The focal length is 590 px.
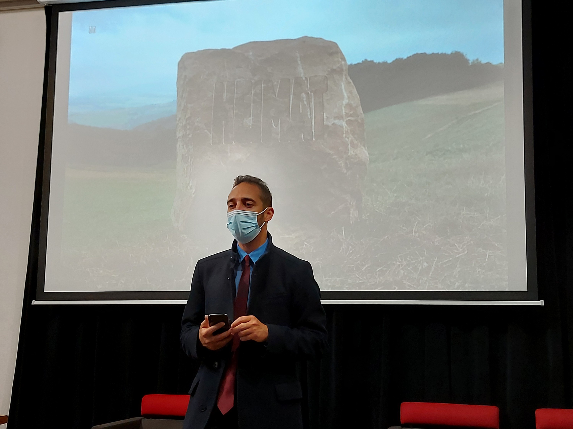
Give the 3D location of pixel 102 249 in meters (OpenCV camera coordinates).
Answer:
(-1.19, 0.23, 3.80)

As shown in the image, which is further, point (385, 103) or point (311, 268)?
point (385, 103)

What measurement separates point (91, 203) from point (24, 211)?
26.9 inches

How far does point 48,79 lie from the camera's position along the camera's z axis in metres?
4.05

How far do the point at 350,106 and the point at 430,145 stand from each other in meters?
0.54

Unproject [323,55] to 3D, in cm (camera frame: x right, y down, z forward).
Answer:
(24, -100, 370)

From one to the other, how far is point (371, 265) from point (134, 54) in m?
2.13

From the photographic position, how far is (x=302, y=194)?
11.8ft

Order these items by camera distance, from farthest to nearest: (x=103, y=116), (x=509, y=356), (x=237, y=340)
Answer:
(x=103, y=116) > (x=509, y=356) > (x=237, y=340)

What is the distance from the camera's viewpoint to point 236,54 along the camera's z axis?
3.82 meters

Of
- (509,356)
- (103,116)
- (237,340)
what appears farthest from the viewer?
(103,116)

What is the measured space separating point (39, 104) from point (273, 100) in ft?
5.95

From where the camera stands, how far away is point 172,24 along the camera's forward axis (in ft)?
13.0

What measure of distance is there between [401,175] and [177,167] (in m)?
1.42

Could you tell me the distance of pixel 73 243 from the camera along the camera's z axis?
3.84 metres

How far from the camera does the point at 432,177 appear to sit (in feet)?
11.3

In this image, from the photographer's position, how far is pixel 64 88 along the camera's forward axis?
13.3 feet

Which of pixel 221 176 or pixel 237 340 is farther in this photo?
pixel 221 176

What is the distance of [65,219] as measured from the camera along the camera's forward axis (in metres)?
3.88

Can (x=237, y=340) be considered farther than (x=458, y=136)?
No

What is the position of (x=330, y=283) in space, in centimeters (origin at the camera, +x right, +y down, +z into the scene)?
(26, 41, 347)

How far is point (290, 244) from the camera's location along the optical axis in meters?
3.57

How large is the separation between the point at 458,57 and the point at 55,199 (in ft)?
9.00
